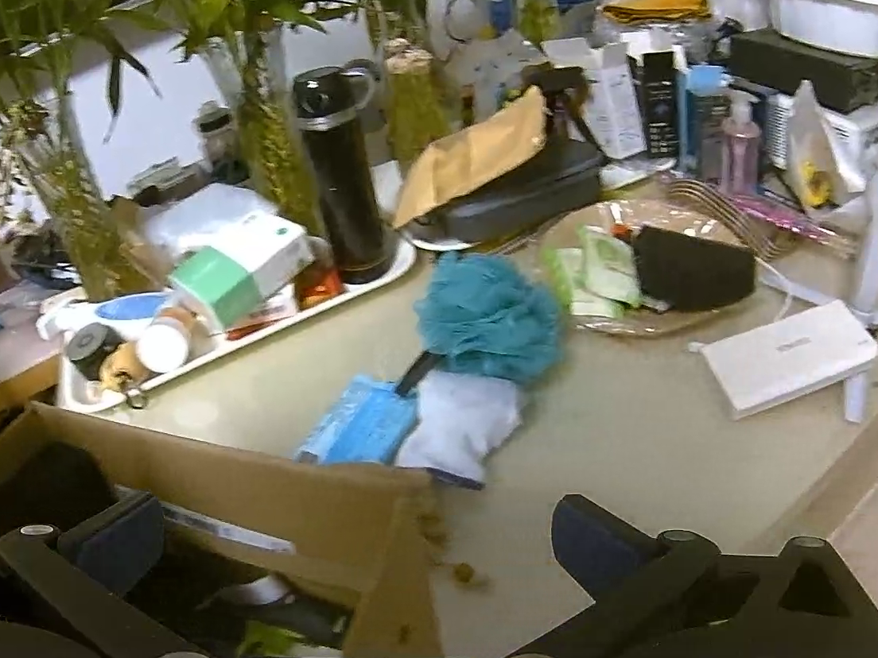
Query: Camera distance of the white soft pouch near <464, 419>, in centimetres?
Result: 44.0 cm
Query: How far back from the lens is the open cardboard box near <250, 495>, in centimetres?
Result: 28.6 cm
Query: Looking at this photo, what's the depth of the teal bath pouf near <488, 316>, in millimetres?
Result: 456 mm
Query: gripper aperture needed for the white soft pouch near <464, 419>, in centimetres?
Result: 7.2 cm
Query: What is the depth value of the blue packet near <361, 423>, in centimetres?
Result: 49.1 cm
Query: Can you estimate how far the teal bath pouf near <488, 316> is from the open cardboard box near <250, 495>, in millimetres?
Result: 250 mm
